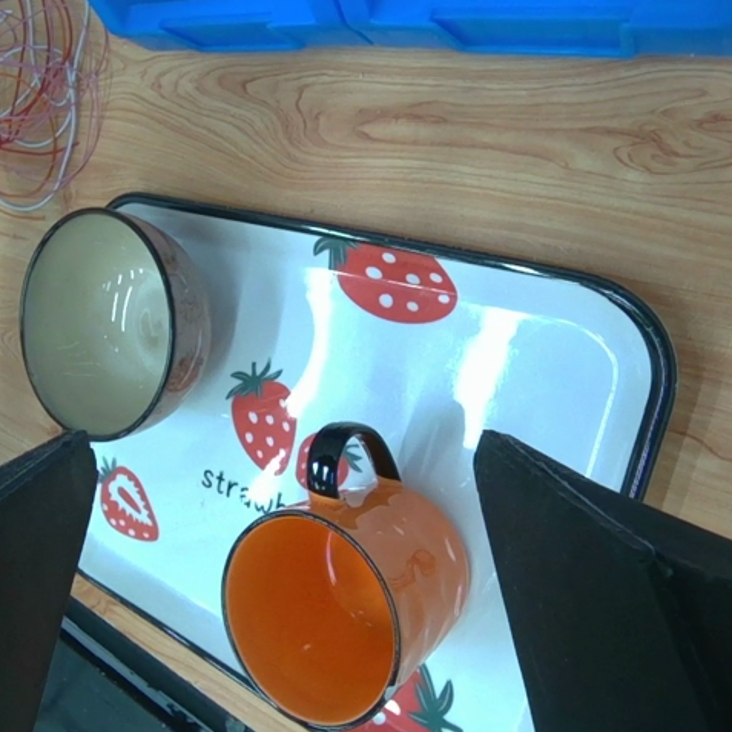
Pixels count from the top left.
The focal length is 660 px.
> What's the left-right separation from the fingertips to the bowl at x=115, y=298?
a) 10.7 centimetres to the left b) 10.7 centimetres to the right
a) 10.7 centimetres to the left
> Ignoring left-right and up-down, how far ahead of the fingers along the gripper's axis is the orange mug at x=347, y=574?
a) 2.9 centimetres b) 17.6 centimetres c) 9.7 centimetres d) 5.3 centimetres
d) 5.3 centimetres
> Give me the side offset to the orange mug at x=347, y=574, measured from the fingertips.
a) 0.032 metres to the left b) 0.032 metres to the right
b) 0.032 metres to the right
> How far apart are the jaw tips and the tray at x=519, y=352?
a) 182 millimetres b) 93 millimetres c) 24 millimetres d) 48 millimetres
a) 182 millimetres
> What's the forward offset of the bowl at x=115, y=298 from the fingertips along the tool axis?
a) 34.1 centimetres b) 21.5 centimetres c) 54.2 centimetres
b) 21.5 centimetres
